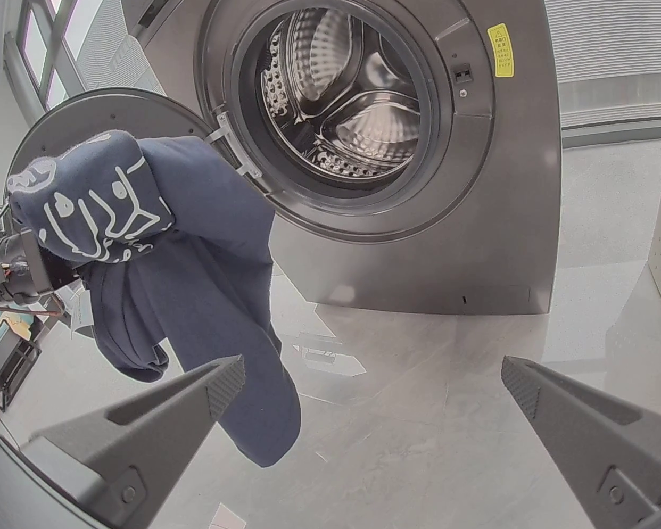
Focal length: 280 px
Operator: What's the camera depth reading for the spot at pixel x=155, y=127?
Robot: 37.1 cm
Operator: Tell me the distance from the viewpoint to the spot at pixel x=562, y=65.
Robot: 58.9 cm
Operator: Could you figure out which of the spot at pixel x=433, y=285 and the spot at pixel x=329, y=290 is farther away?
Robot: the spot at pixel x=329, y=290
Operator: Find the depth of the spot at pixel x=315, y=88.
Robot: 60.6 cm
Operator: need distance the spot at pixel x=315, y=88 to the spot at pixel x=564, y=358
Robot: 80.4 cm
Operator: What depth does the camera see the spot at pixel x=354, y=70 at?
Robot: 51.9 cm
